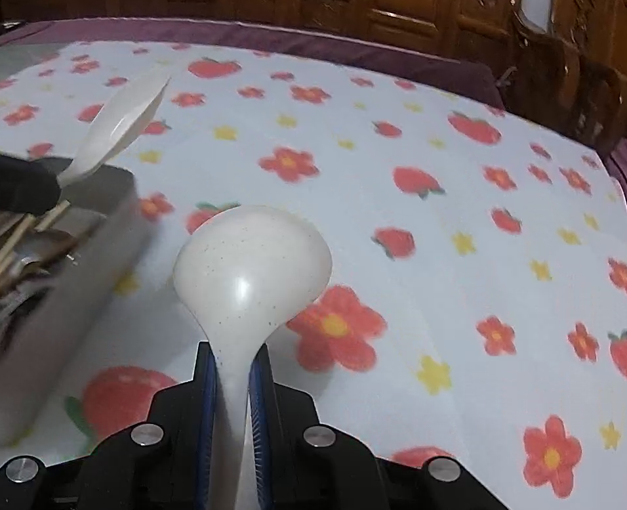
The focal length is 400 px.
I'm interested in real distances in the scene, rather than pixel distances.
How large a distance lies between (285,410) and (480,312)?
0.237 meters

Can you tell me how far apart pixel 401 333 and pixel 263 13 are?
1.206 m

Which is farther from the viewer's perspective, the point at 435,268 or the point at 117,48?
the point at 117,48

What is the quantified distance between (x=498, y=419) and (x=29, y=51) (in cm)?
97.9

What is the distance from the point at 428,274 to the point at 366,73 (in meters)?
0.406

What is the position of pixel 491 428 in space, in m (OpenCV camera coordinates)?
(0.118, 0.107, 0.223)

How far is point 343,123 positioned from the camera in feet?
1.493

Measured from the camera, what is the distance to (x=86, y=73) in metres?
0.522

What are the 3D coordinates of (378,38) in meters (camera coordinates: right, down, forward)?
(0.224, -0.645, 1.090)

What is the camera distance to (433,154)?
1.424ft

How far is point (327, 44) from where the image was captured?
39.85 inches

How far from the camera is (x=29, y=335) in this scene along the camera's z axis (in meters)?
0.167

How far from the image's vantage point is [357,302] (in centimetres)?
27.8

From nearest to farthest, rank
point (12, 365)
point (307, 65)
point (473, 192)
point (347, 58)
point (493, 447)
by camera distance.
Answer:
point (12, 365), point (493, 447), point (473, 192), point (307, 65), point (347, 58)

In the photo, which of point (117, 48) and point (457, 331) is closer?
point (457, 331)

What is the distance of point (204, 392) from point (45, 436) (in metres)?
0.165

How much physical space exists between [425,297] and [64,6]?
5.871ft

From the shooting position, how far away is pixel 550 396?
0.794ft

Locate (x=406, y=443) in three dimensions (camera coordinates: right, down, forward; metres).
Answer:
(0.058, 0.107, 0.212)

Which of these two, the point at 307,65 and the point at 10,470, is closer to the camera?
the point at 10,470

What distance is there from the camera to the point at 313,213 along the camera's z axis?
335mm

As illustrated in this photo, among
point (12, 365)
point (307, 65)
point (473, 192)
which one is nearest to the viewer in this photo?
point (12, 365)

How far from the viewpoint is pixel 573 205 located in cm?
41.7
